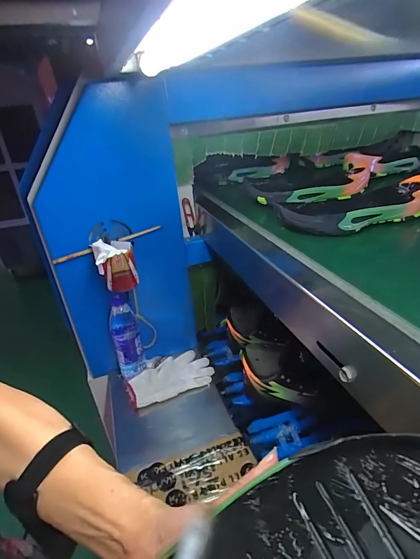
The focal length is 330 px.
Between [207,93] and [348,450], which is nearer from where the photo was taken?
[348,450]

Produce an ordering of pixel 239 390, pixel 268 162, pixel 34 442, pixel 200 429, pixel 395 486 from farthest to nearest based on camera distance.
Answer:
pixel 268 162 > pixel 239 390 > pixel 200 429 > pixel 34 442 > pixel 395 486

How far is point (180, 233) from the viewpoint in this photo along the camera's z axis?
2.564ft

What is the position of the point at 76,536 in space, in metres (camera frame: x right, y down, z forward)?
(-0.108, 0.209, 0.268)

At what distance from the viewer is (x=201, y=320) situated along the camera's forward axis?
97.1 centimetres

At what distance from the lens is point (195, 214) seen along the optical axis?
760 millimetres

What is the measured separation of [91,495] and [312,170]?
0.959m

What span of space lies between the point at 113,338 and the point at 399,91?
0.963m

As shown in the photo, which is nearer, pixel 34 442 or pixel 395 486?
pixel 395 486

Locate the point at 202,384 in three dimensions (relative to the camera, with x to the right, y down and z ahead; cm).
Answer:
(-1.8, 24.4, 76.5)

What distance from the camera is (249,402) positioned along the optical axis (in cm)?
76.3

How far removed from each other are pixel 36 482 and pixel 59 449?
29 mm

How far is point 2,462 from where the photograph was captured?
0.293 m

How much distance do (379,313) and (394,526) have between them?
0.197 metres

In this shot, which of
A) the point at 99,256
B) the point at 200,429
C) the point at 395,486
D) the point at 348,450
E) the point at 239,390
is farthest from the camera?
the point at 239,390

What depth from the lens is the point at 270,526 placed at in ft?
0.702

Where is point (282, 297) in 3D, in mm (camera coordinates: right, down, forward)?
(99, 25, 446)

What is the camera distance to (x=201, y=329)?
98.1 cm

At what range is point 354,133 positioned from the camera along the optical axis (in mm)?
792

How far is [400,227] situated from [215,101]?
724 millimetres

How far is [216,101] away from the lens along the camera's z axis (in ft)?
3.346

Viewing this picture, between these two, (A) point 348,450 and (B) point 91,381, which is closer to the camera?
(A) point 348,450

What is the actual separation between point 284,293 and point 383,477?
0.257 meters
